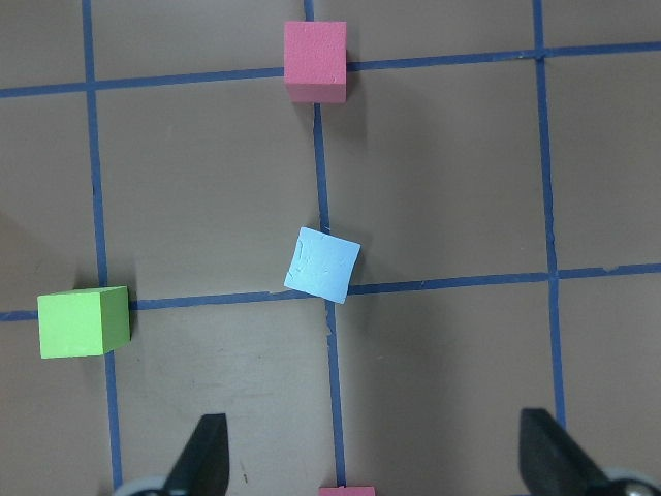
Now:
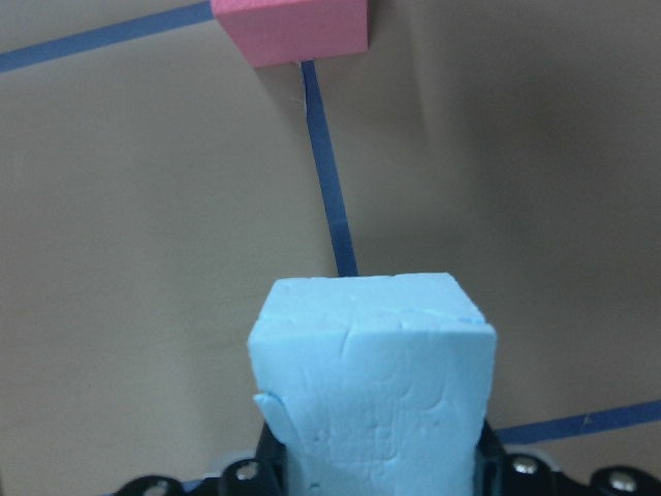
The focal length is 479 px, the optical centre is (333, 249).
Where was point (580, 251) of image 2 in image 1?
[429, 206]
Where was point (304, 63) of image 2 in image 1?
[315, 104]
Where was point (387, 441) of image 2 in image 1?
moved
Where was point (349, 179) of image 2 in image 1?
[329, 160]
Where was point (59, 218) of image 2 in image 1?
[187, 159]
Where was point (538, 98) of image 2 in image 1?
[419, 135]
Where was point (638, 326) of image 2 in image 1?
[450, 243]
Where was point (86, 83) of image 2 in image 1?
[209, 96]
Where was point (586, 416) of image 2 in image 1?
[422, 281]
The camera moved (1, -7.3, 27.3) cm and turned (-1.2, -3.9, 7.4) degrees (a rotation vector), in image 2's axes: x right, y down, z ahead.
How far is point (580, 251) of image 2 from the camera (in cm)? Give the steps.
Same point in image 1: (429, 206)
Lens distortion: small
Corrected for the turn = (429, 206) rotated by (1.2, 3.9, -7.4) degrees = (456, 181)
Shift in x = 456 - 580 = -124 px
Pixels from centre = 456 - 333 = 123 px
Depth = (focal length * move right - pixels from centre * move ahead) / shift = (479 * 1 - 123 * 27.3) / (-124) = (479 - 3357.9) / (-124) = -2878.9 / (-124) = 23.2 cm
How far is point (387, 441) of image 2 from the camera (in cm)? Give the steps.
Same point in image 1: it moved, so can't triangulate
Depth by eye: about 12.5 cm
